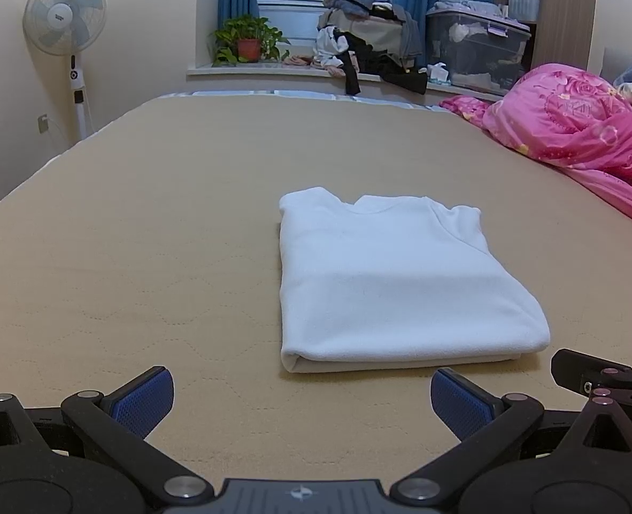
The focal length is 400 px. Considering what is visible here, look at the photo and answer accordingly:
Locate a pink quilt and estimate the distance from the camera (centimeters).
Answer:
[626,159], 82.1 centimeters

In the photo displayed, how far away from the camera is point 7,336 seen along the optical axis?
0.297 m

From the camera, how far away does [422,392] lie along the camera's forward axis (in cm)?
30.0

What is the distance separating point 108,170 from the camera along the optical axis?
680 mm

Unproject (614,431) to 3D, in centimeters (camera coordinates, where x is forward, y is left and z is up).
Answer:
(6.9, -7.2, -4.1)

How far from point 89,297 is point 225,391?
0.628 ft

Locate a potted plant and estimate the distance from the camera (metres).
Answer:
(249, 38), 2.069 metres

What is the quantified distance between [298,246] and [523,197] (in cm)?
58.4

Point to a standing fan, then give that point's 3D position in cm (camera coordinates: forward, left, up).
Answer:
[66, 25], at (134.7, 114.5, 109.7)

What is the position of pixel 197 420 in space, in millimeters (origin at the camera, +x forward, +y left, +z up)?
(262, 86, -118)

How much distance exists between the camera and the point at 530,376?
318 mm

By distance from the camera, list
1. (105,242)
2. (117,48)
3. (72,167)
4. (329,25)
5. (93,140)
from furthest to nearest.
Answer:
(329,25) > (117,48) > (93,140) > (72,167) > (105,242)

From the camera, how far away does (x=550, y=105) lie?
102.5 cm

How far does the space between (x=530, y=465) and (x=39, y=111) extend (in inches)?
88.66

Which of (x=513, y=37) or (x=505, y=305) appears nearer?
(x=505, y=305)

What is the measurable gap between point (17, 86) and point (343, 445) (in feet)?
6.784

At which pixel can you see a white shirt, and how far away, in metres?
(391, 282), 0.356 metres

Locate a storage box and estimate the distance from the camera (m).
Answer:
[476,46], 1.866 m

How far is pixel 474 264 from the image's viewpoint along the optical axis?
0.388 m

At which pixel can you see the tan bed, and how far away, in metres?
(102, 237), 0.468 metres

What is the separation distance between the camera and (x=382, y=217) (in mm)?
471

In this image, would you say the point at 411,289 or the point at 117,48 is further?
the point at 117,48

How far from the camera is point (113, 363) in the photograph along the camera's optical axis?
294 mm
